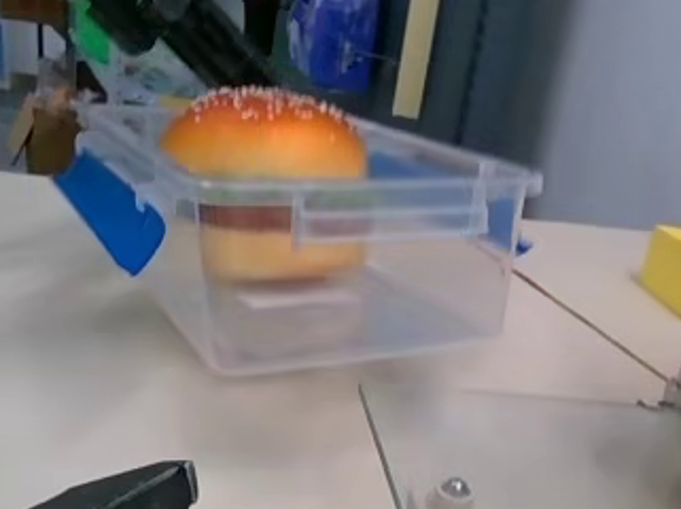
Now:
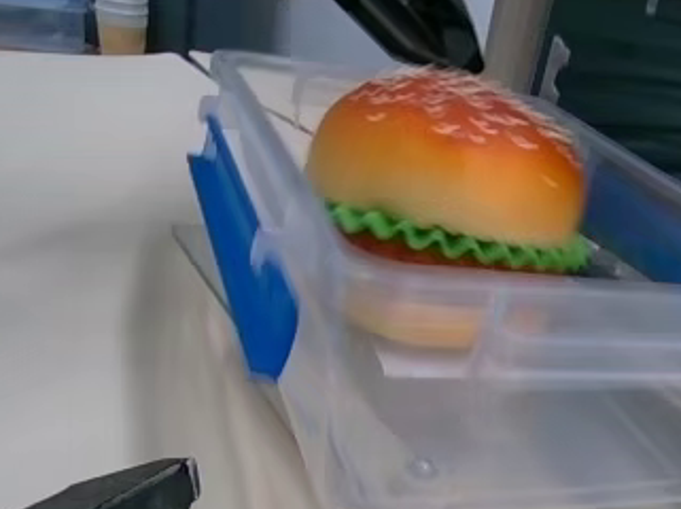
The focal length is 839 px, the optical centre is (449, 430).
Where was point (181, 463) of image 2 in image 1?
on the gripper
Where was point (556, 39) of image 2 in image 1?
out of view
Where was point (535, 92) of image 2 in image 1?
out of view
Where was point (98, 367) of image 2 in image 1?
out of view
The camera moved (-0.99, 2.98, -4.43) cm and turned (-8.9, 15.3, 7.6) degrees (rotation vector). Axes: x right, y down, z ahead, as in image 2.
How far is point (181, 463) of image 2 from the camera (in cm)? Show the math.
In image 1: it moves with the camera, so can't triangulate
Depth ≈ 9.5 cm
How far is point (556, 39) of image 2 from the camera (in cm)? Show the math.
In image 1: out of view, so can't triangulate
Depth ≈ 37.1 cm
